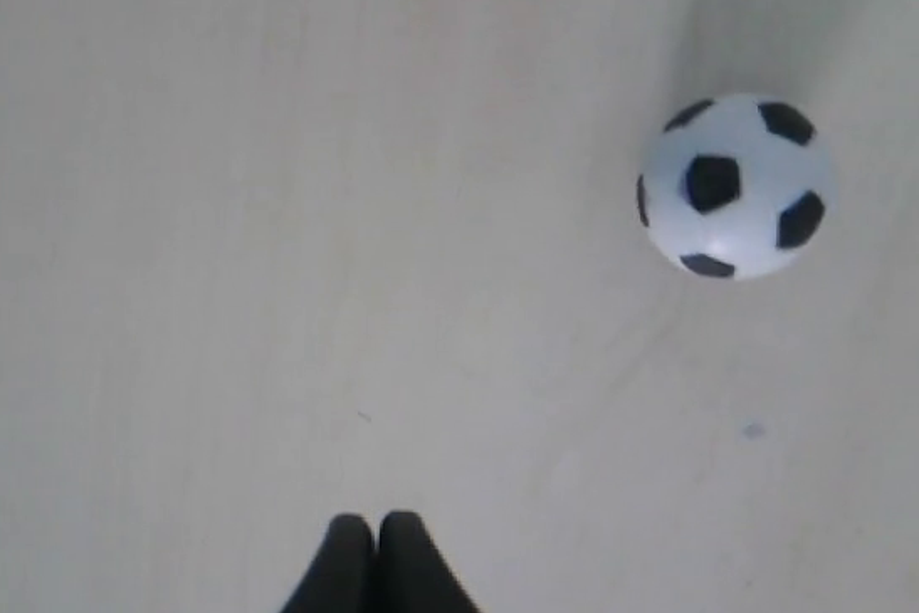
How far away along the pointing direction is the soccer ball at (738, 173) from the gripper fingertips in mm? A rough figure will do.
44
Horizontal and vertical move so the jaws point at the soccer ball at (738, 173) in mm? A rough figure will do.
right by 63; up by 51
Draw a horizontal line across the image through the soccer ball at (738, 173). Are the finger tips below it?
yes
